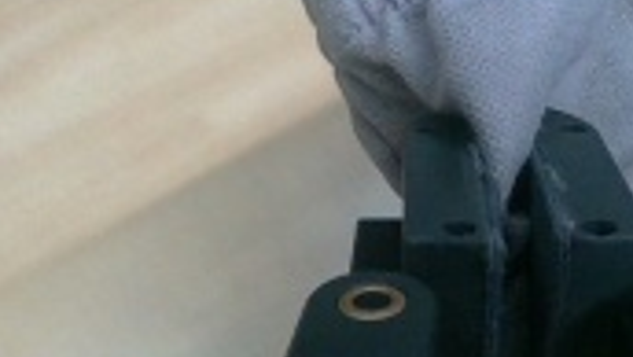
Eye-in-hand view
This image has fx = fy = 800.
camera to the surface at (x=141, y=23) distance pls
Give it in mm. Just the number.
301
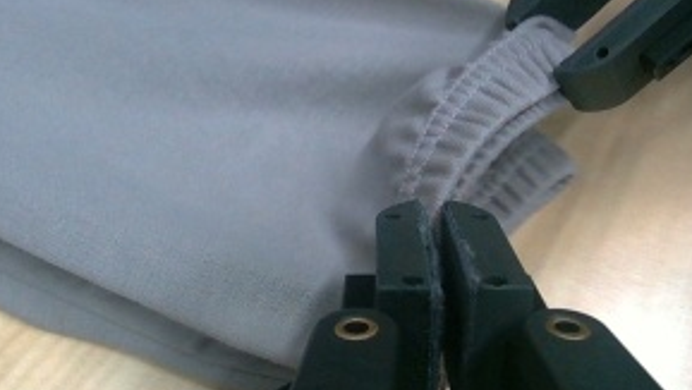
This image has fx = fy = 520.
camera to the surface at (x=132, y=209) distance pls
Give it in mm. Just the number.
156
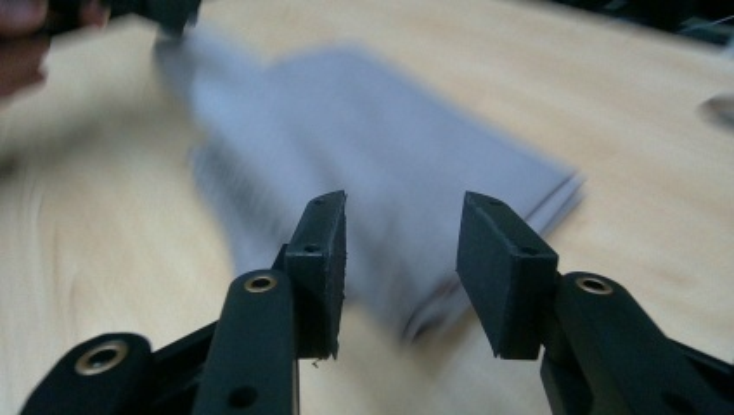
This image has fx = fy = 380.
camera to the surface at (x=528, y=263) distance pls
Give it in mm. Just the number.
72
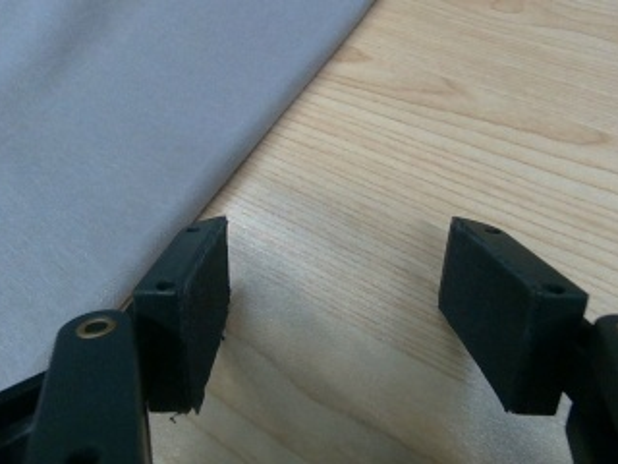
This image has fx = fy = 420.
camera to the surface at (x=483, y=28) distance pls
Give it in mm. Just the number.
166
